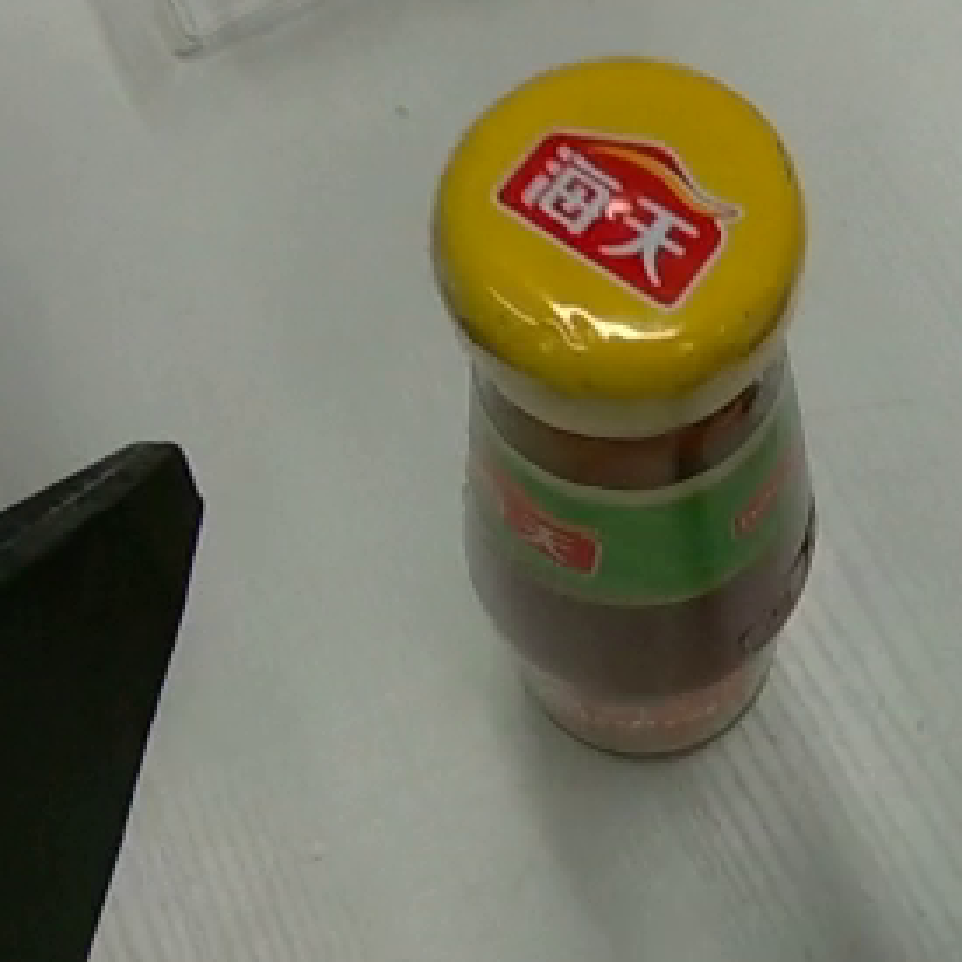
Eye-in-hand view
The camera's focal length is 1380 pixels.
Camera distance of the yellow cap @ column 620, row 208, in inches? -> 4.6 inches
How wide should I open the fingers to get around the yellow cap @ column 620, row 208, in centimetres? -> 3.2 centimetres
